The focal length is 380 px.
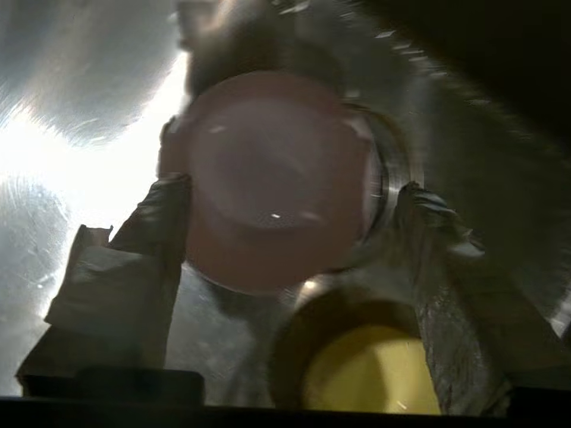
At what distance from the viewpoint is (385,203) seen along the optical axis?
0.282 metres

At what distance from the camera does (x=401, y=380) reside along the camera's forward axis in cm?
29.4

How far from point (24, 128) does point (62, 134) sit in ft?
0.073

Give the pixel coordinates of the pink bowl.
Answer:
(273, 179)

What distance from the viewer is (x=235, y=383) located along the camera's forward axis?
28.3cm

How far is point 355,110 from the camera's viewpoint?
0.270m

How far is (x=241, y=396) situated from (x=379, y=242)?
155 mm

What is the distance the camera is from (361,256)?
0.945 ft

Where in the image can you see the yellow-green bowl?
[370,368]

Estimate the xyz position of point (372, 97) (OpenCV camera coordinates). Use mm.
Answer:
(59, -80, 267)

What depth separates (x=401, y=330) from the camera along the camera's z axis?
300 millimetres

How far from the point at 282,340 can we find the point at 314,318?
0.029m

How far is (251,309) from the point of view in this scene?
279 mm

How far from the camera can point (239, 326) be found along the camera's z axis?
27.7cm

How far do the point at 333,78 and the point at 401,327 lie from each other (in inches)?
7.60

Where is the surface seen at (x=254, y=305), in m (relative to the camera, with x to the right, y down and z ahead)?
(-0.024, 0.067, 0.279)
